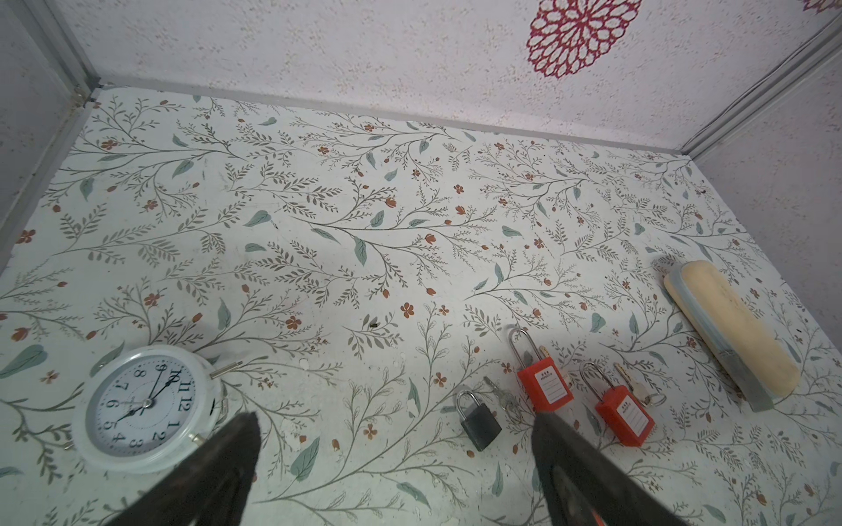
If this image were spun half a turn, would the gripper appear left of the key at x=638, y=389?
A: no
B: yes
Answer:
A
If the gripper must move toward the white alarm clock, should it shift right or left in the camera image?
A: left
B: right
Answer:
A
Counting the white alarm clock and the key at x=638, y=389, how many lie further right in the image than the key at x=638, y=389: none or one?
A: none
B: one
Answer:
A
